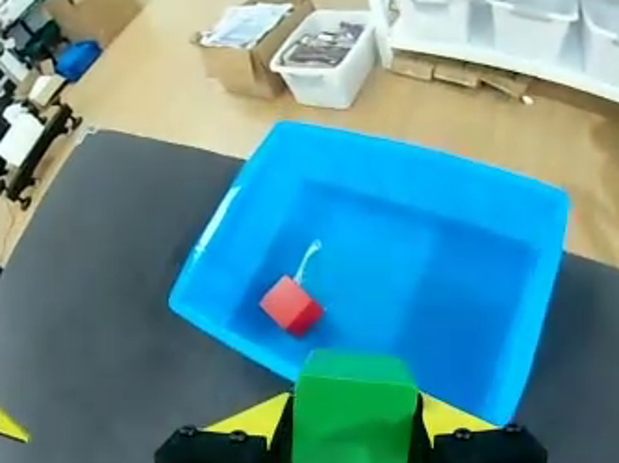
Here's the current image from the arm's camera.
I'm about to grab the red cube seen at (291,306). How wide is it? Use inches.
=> The true width of the red cube seen at (291,306) is 1.6 in.
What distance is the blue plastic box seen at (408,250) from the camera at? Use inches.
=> The camera sees the blue plastic box seen at (408,250) at a depth of 11.8 in.
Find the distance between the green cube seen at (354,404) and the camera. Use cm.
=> In camera coordinates, the green cube seen at (354,404) has a depth of 10.2 cm.
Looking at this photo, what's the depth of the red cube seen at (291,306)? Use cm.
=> The z-distance from the camera to the red cube seen at (291,306) is 26.6 cm.
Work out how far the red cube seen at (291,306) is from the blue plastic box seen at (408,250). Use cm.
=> The real-world distance between the red cube seen at (291,306) and the blue plastic box seen at (408,250) is approximately 9.8 cm.
